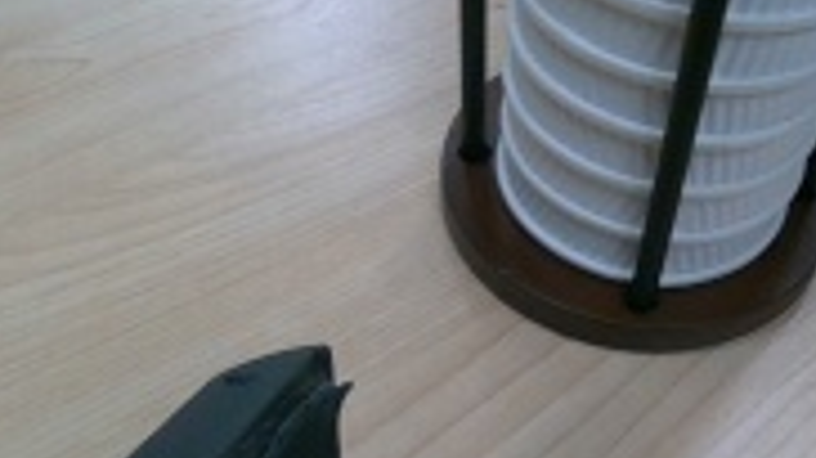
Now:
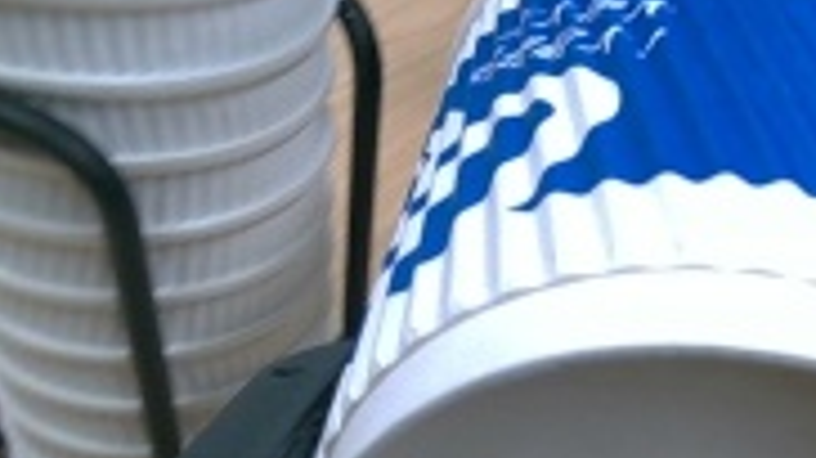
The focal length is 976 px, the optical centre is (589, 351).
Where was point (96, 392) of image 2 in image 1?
[621, 113]
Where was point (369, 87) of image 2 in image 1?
out of view
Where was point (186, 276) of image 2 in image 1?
[750, 3]
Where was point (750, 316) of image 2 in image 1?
out of view
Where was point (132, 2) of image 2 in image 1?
out of view
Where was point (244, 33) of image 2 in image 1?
out of view
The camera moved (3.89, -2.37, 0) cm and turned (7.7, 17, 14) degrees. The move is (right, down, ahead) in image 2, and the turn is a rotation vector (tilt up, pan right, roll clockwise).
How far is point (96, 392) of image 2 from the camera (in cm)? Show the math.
Match in image 1: (621, 113)
Lens distortion: small
With the camera's turn undone = (621, 113) rotated by (-7.7, -17, -14) degrees = (286, 276)
Disparity in x = 286 - 96 = 190 px
Pixels from centre = 286 - 589 = -303 px
Depth = (focal length × move right - pixels from centre × move ahead) / disparity = (976 × 3.89 - (-303) × 0) / 190 = (3796.64 - 0) / 190 = 3796.64 / 190 = 20.0 cm
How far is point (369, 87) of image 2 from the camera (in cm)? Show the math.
Match in image 1: out of view, so can't triangulate
Depth by eye ≈ 21.2 cm
